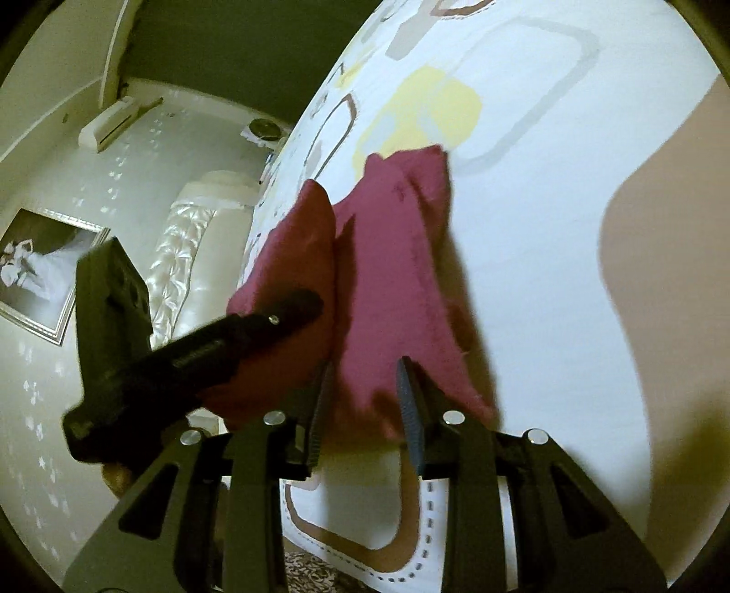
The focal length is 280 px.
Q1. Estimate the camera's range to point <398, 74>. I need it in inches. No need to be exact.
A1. 13 inches

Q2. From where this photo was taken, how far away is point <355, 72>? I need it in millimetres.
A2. 553 millimetres

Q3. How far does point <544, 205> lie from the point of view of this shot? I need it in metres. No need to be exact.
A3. 0.12 metres

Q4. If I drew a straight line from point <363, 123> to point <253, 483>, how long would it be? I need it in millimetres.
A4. 452 millimetres

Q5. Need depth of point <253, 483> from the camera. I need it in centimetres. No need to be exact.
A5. 5 centimetres

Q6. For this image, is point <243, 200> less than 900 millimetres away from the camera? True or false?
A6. false

